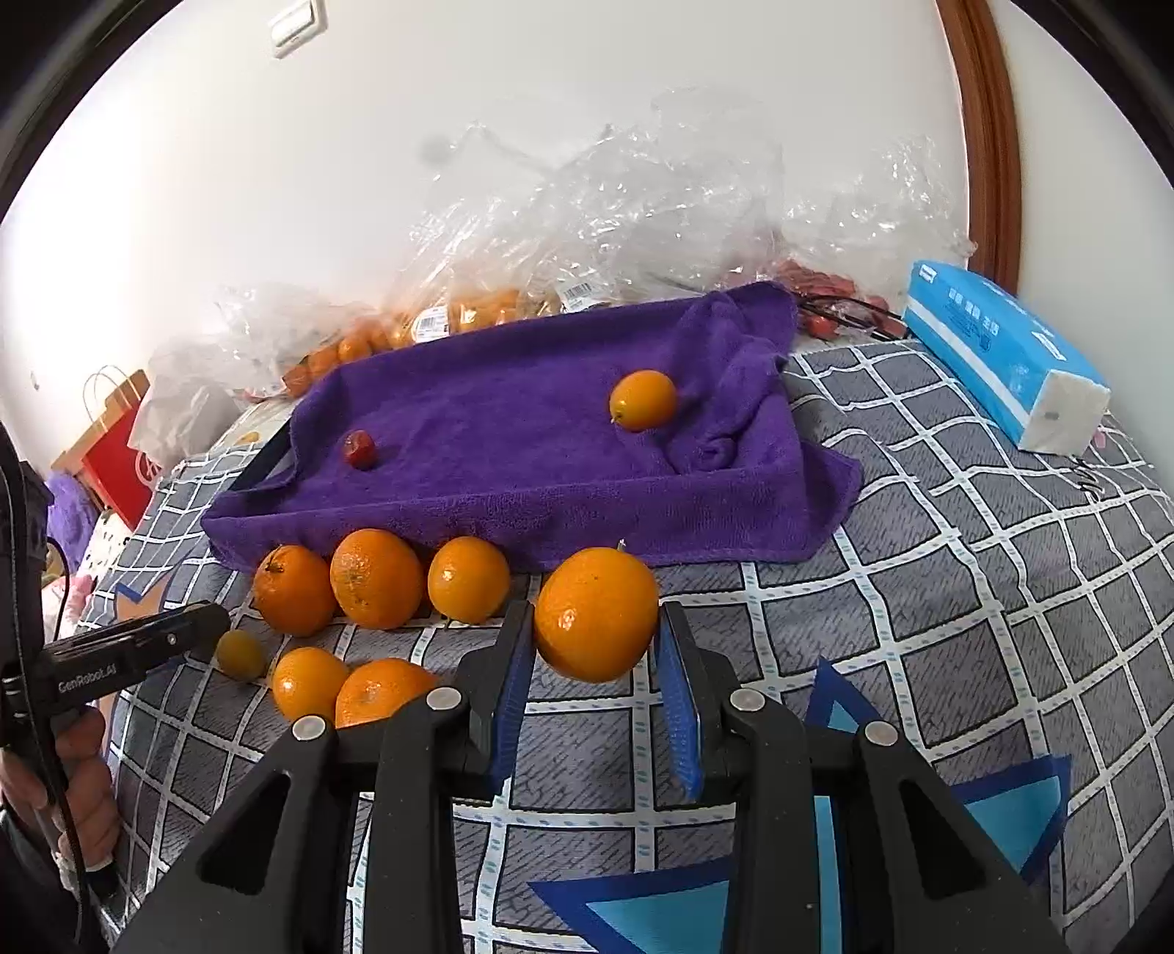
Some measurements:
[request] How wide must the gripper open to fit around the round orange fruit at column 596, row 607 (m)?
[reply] 0.030 metres
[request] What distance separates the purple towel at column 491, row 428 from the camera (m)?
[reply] 0.272 metres
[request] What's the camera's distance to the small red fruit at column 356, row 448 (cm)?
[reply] 25.4 centimetres
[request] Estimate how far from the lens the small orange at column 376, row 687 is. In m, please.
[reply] 0.121 metres
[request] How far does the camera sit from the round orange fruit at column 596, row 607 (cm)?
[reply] 10.5 centimetres
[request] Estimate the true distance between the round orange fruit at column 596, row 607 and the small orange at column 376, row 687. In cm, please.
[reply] 7.8 centimetres
